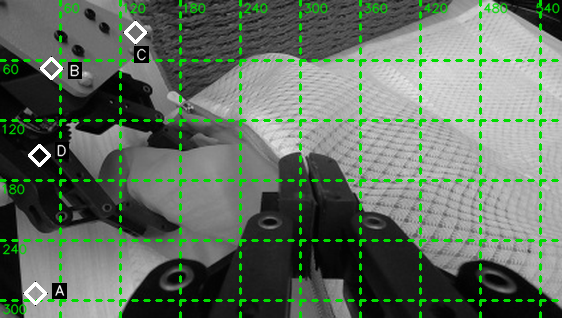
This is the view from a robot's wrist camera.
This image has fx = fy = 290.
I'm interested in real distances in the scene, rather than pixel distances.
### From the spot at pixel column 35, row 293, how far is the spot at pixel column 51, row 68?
18.2 cm

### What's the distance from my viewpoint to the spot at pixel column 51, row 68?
11.0 cm

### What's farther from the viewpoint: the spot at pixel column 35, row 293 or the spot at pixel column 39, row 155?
the spot at pixel column 35, row 293

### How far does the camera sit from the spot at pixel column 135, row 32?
14.6 cm

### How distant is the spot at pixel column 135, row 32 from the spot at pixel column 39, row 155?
8.2 cm

